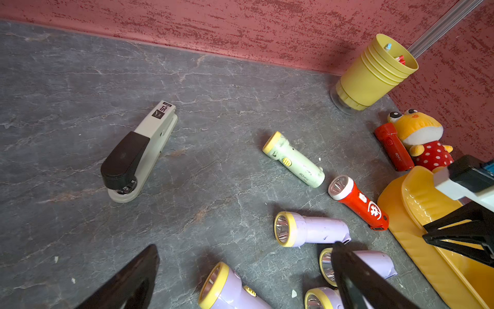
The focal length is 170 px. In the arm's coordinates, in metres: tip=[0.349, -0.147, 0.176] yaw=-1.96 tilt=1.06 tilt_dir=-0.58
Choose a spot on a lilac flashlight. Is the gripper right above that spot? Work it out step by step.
Lilac flashlight: at (297, 230)
Spot straight below the gripper: (205, 261)
Offset right in the image ≈ 0.117 m
Offset up in the image ≈ 0.035 m
Image right, in the arm's axes = (cos(yaw), sin(yaw)) = (cos(-1.96), sin(-1.96)) = (-0.379, -0.925)
Image up, in the arm's axes = (-sin(yaw), cos(yaw)) = (0.925, -0.379)
Move = offset right * image right + offset up * image up = 0.117 * (-0.379, -0.925) + 0.035 * (0.925, -0.379) = (-0.012, -0.121) m
Goal = tip + move = (0.349, -0.147) + (-0.012, -0.121) = (0.337, -0.268) m
Distance to move = sqrt((-0.012)^2 + (-0.121)^2) = 0.122 m
Lined up (within 0.02 m)? 0.122 >= 0.02, so no
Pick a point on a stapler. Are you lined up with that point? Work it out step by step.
Stapler: at (129, 163)
Spot straight below the gripper: (205, 261)
Offset right in the image ≈ -0.103 m
Offset up in the image ≈ 0.087 m
Image right, in the arm's axes = (cos(yaw), sin(yaw)) = (cos(-1.96), sin(-1.96)) = (-0.379, -0.925)
Image up, in the arm's axes = (-sin(yaw), cos(yaw)) = (0.925, -0.379)
Move = offset right * image right + offset up * image up = -0.103 * (-0.379, -0.925) + 0.087 * (0.925, -0.379) = (0.120, 0.062) m
Goal = tip + move = (0.349, -0.147) + (0.120, 0.062) = (0.469, -0.085) m
Distance to move = sqrt(0.120^2 + 0.062^2) = 0.135 m
Lined up (within 0.02 m)? 0.135 >= 0.02, so no
